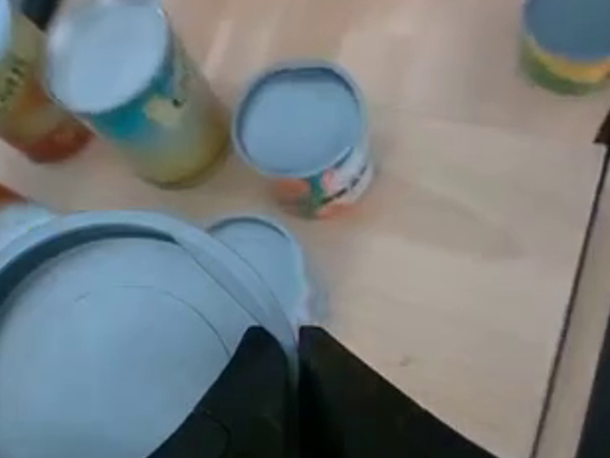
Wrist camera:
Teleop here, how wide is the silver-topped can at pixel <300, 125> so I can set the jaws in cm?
about 8.0 cm
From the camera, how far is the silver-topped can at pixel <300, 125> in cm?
about 31.3 cm
